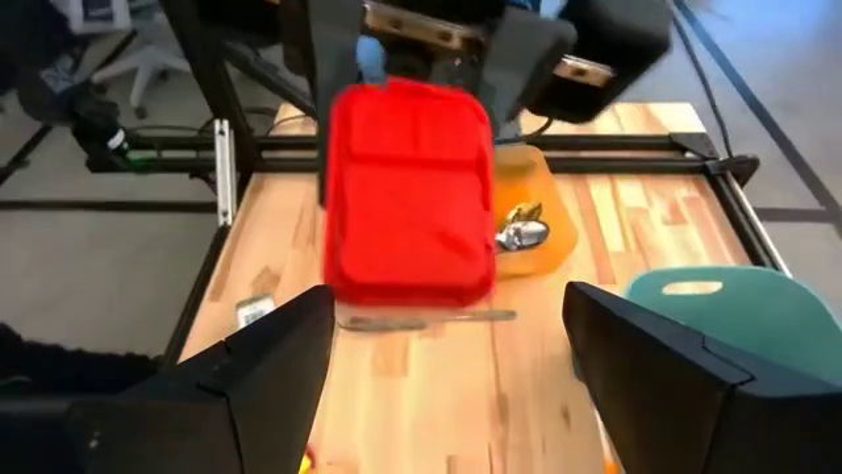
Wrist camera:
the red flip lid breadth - 4.4 centimeters
